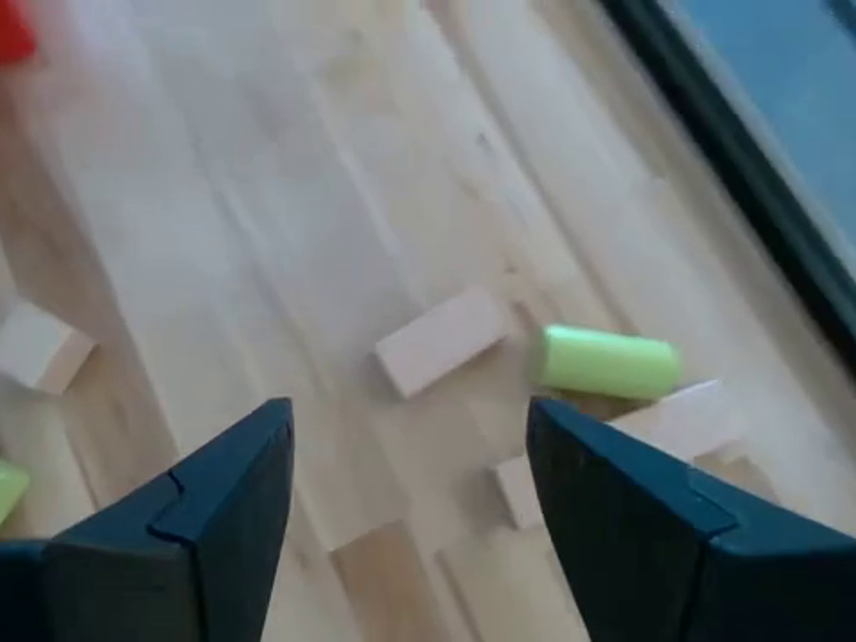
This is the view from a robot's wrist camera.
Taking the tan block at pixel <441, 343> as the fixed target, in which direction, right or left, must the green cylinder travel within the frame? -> Left.
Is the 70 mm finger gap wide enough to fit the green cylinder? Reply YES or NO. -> YES.
